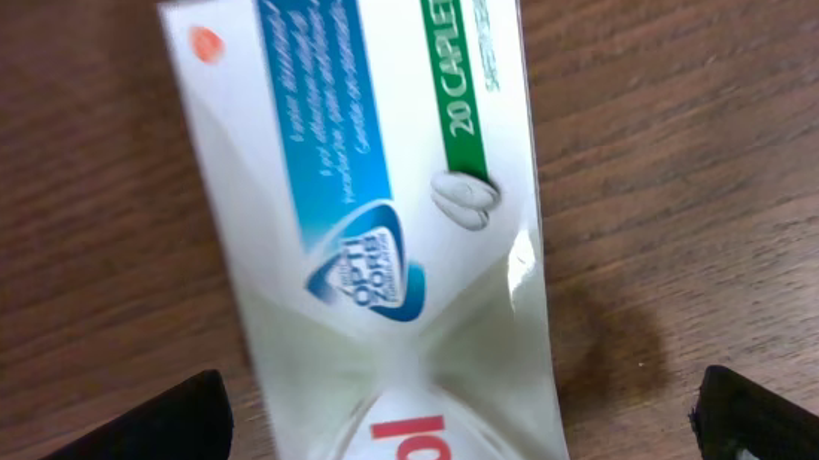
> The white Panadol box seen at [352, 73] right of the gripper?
No
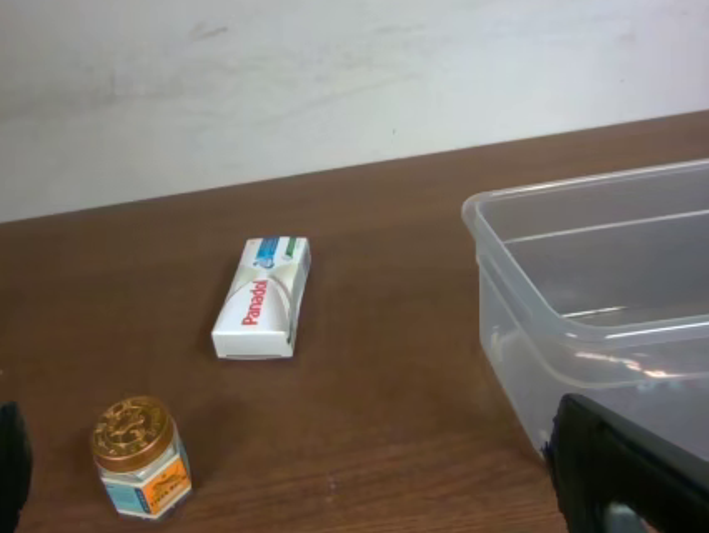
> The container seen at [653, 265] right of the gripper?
Yes
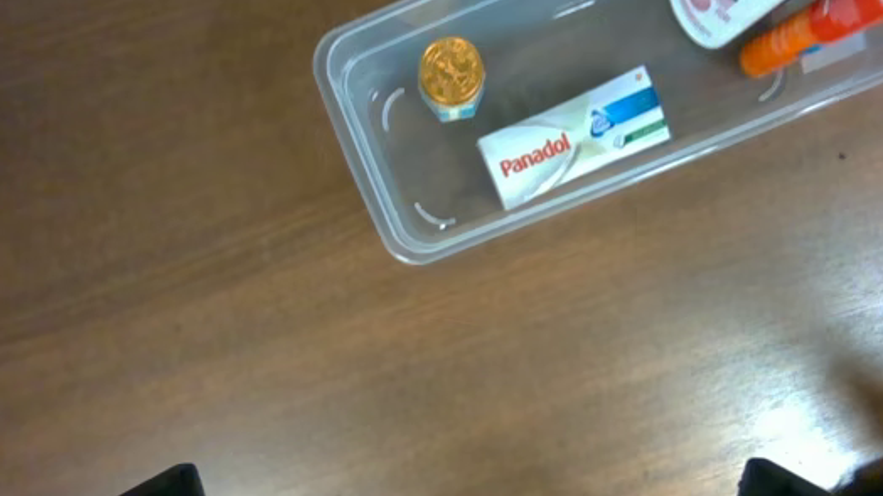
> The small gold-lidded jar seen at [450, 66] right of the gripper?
No
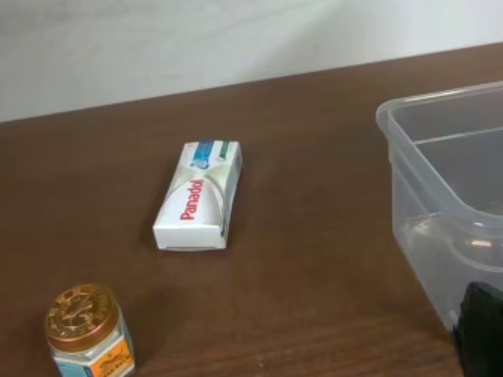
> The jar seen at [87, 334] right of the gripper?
No
